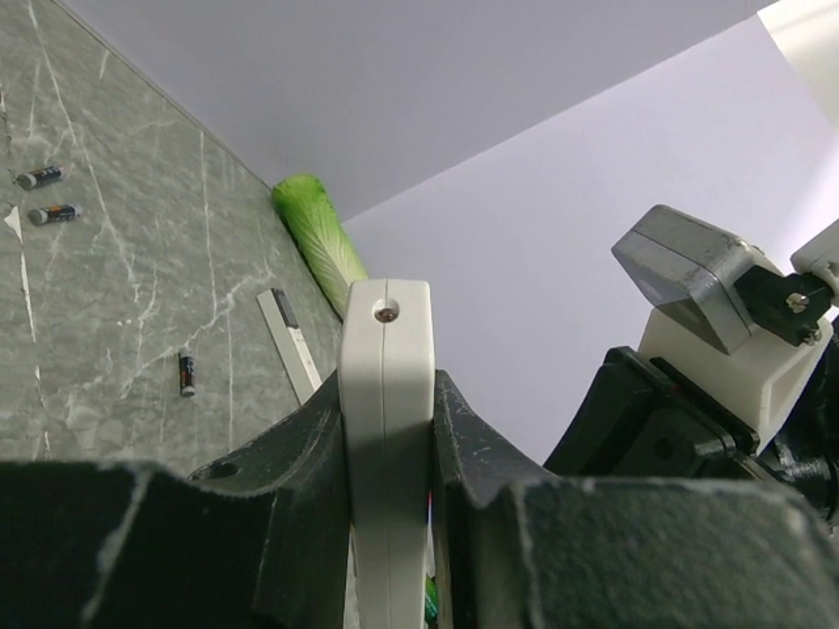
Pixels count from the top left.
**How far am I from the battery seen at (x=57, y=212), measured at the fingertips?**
13.0 inches

